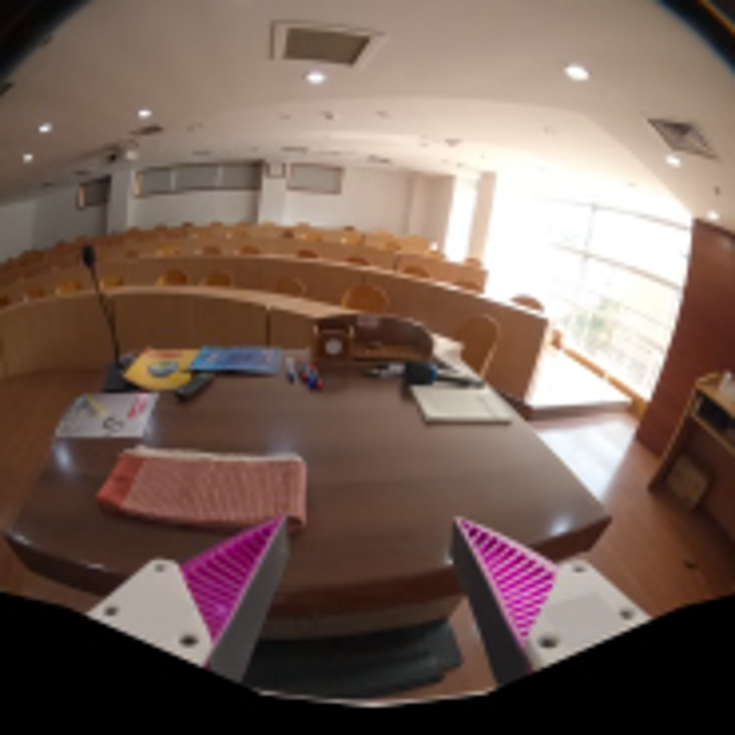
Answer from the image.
Is the point at 450,458 located more distant from the camera compared to the point at 431,172? True or false?
False

How far off is the point at 593,391 from whoever took this picture? Measure in metres. Round it.
About 3.5m

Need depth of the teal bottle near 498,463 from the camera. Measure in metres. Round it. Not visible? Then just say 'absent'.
absent

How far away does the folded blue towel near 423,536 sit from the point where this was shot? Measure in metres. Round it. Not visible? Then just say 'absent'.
absent

In this picture, how far from the camera is the pink towel near 204,486? Measure in metres. Round it. Not visible? Then just say 'absent'.
About 0.5m

